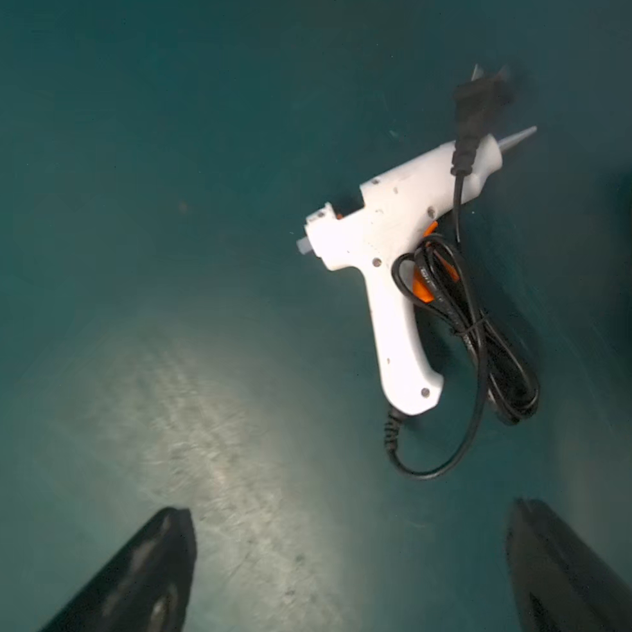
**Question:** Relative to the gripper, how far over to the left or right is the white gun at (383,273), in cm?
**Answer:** right: 1.8 centimeters

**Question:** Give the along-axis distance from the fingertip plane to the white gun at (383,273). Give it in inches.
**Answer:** 5.1 inches

